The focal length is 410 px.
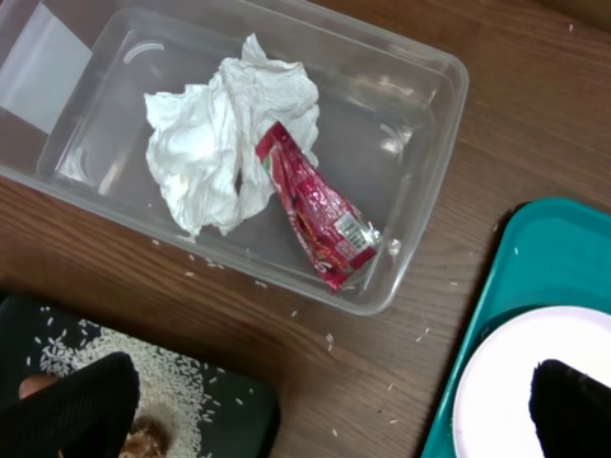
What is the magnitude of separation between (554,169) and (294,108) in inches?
9.54

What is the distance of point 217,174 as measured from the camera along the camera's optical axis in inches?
13.84

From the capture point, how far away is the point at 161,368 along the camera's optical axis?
13.82 inches

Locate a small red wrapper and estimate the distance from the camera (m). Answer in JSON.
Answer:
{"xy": [316, 210], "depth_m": 0.335}

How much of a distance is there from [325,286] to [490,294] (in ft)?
0.46

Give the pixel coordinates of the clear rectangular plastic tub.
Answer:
(418,127)

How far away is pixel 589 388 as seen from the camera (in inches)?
2.85

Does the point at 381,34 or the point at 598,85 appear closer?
the point at 381,34

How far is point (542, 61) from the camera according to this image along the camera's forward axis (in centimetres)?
38.1

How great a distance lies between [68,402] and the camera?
0.07 m

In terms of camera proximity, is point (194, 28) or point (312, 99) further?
point (194, 28)

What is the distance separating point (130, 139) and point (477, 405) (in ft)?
1.25

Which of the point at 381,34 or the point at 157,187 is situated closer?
the point at 381,34

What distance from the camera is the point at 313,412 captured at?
1.118 feet

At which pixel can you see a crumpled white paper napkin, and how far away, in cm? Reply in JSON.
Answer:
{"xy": [214, 146], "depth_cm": 35.7}

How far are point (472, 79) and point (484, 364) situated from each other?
0.26 m

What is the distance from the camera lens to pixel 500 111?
37.6cm

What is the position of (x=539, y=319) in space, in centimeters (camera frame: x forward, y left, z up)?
(32.8, -19.4, -7.6)

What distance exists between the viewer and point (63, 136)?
385mm

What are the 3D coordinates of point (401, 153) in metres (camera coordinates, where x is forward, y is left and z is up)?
(0.371, -0.088, 0.069)
